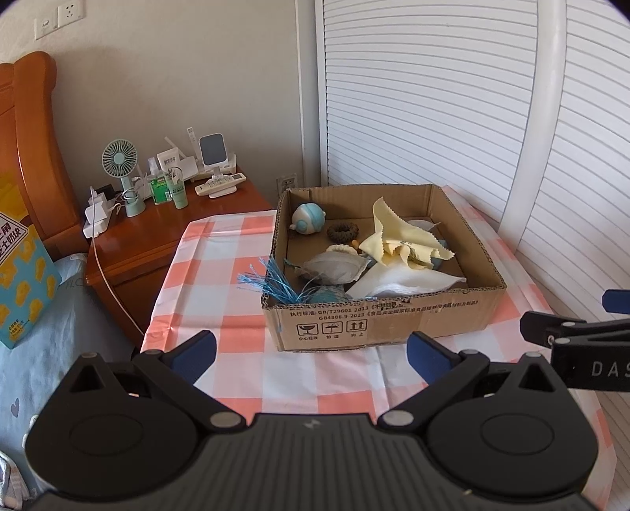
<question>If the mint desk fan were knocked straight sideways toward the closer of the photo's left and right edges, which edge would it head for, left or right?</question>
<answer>Left.</answer>
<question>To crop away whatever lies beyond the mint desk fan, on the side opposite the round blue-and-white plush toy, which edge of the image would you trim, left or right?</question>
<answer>Left.</answer>
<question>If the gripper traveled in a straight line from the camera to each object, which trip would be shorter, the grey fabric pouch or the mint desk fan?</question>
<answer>The grey fabric pouch.</answer>
